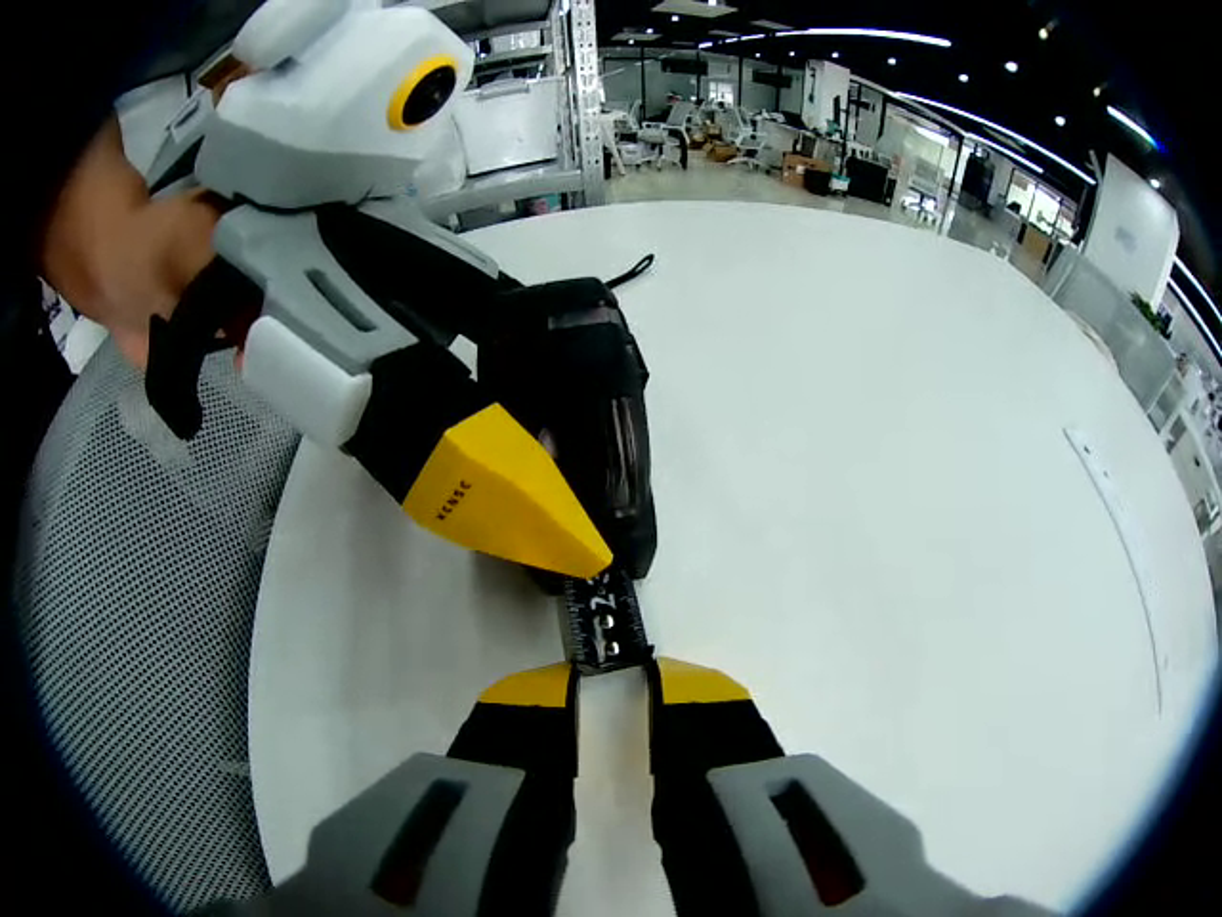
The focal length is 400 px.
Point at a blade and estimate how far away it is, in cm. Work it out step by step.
Location: (600, 621)
Opposite edges: (562, 631), (640, 612)
Span in pixels = √((640 - 562)² + (631 - 612)²) = 80 px
True span ≈ 2.5 cm
Depth = focal length · true span / span in pixels = 400 · 2.5 / 80 = 12.5 cm
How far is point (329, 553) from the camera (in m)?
0.152
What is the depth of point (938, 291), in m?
0.297
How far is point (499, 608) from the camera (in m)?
0.137
